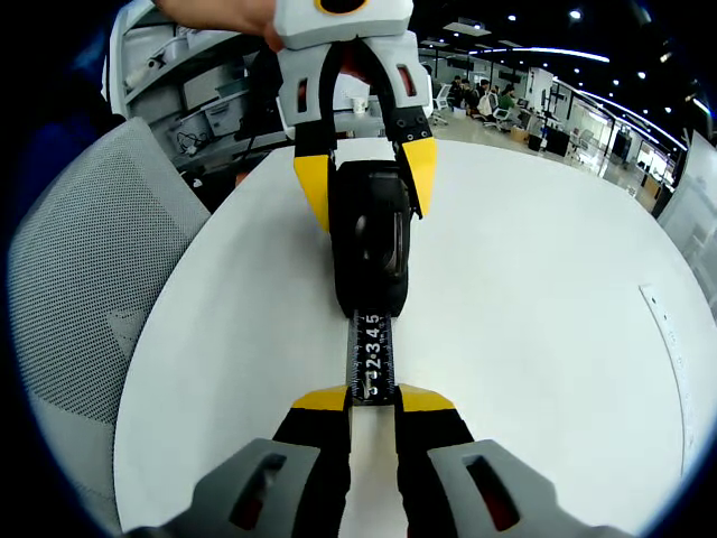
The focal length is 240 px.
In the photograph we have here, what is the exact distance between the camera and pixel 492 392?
0.388 ft

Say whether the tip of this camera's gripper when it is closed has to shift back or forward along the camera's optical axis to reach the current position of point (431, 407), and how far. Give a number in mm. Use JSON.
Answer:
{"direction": "back", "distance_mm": 42}

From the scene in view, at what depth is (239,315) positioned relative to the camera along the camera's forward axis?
6.38 inches

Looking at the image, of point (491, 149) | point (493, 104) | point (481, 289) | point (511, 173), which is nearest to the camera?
point (481, 289)

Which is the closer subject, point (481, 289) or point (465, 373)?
point (465, 373)

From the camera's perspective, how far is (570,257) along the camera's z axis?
7.69 inches

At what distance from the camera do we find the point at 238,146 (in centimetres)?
84.6

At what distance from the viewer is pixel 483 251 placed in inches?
7.94

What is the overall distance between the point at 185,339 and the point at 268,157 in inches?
16.01

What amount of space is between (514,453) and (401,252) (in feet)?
0.46

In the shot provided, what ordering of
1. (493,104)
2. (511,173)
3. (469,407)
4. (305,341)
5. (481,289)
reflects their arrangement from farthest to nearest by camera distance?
(493,104), (511,173), (481,289), (305,341), (469,407)

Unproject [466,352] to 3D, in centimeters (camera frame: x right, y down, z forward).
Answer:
(6.3, 5.0, 13.8)

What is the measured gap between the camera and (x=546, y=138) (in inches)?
122.19

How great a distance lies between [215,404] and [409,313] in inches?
5.81

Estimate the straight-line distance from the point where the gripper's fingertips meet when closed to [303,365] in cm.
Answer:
4.6

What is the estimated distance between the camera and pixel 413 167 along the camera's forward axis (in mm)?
128

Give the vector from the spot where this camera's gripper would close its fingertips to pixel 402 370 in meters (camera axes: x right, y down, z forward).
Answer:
(0.017, -0.005, 0.008)

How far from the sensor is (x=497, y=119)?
369.3 centimetres

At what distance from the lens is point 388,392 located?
0.370 feet

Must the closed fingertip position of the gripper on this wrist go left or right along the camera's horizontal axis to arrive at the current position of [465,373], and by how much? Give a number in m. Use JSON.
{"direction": "right", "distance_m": 0.056}

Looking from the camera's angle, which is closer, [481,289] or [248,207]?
[481,289]

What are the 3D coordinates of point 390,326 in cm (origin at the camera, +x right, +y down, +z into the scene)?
(1.3, 3.1, 14.0)

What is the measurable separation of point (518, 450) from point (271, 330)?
180mm

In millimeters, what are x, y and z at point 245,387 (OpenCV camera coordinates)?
(-78, 71, 125)

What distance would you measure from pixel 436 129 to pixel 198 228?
164.25 inches

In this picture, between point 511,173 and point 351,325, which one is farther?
point 511,173

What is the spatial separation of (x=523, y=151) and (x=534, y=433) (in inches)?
170.61
